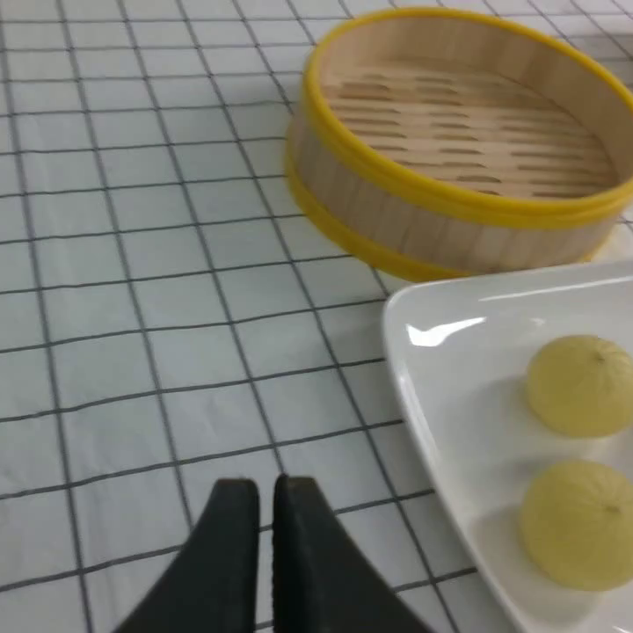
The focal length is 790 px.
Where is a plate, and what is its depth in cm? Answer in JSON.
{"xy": [468, 326], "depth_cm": 43.1}
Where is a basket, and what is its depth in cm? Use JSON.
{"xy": [472, 146], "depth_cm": 51.4}
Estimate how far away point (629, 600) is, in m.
0.34
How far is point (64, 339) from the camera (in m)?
0.40
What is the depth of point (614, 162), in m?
0.51
